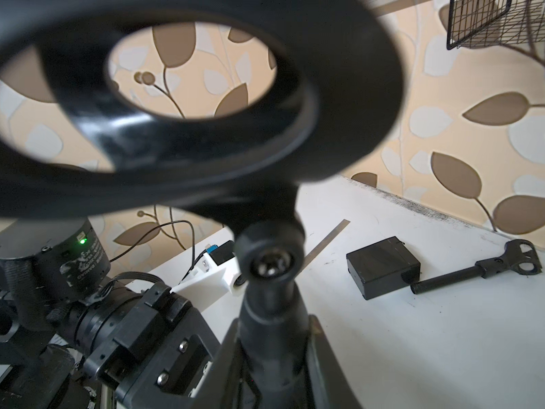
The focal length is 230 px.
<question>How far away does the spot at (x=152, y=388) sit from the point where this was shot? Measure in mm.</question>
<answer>About 157mm from the camera.</answer>
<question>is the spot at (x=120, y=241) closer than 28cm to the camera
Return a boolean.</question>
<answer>false</answer>
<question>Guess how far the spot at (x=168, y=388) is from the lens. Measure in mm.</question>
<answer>About 161mm from the camera.</answer>
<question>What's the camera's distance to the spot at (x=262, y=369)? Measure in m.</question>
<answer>It's 0.068m away.</answer>
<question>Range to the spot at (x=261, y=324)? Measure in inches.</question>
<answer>About 2.5in from the camera.</answer>
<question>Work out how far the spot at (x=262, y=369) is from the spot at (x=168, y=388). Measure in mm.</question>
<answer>roughly 138mm</answer>
